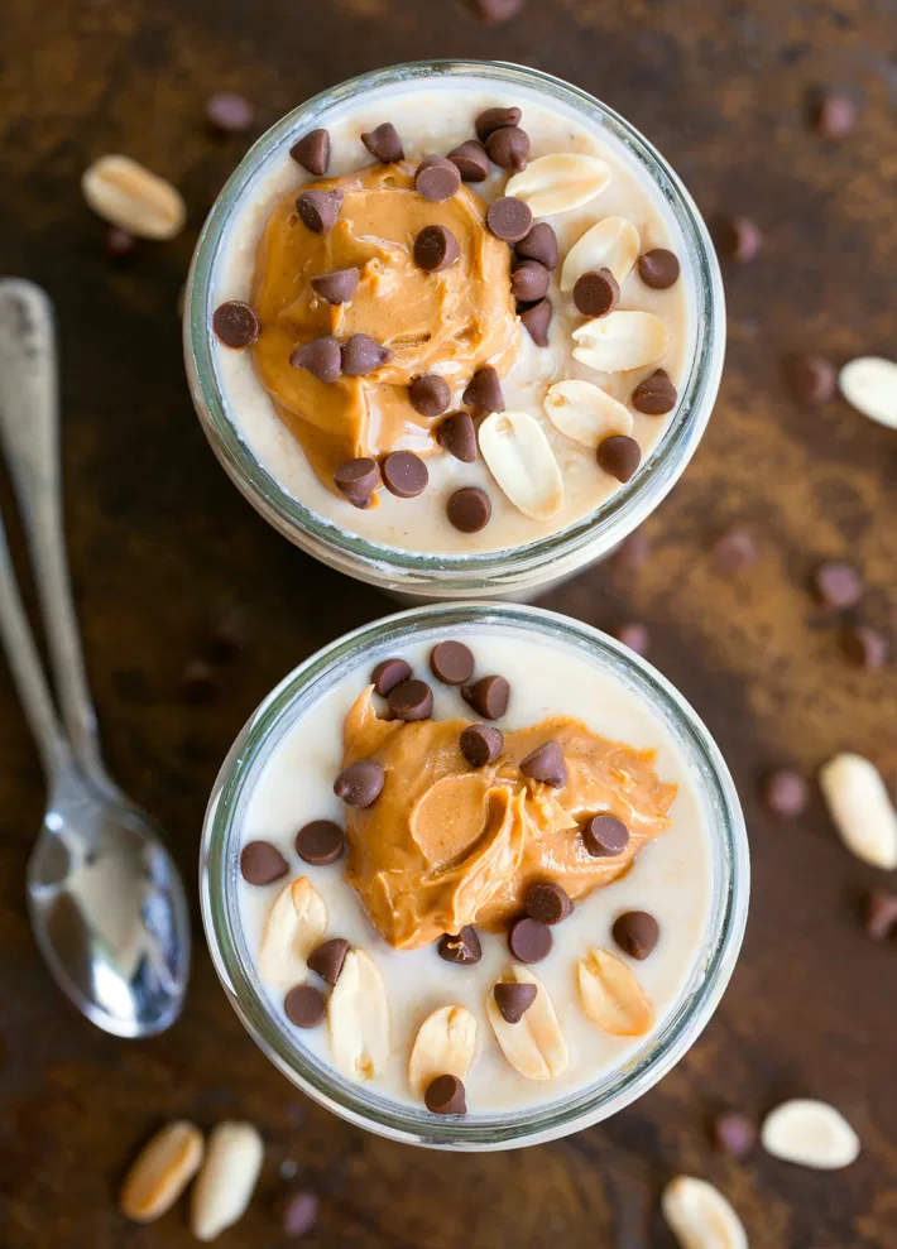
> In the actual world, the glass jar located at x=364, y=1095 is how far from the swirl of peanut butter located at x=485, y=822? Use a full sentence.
The 3D distance between the glass jar located at x=364, y=1095 and the swirl of peanut butter located at x=485, y=822 comes to 48 mm.
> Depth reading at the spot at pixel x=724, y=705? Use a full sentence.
The image puts the spot at pixel x=724, y=705 at a depth of 318 mm.
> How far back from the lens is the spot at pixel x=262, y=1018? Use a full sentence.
The spot at pixel x=262, y=1018 is at a depth of 267 mm.
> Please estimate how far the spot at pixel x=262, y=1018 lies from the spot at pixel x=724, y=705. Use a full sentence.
A string stretched from the spot at pixel x=262, y=1018 to the spot at pixel x=724, y=705 would measure 102 mm.
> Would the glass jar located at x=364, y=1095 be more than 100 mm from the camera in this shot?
yes
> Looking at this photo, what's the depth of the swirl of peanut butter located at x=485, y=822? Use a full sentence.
The swirl of peanut butter located at x=485, y=822 is at a depth of 252 mm.
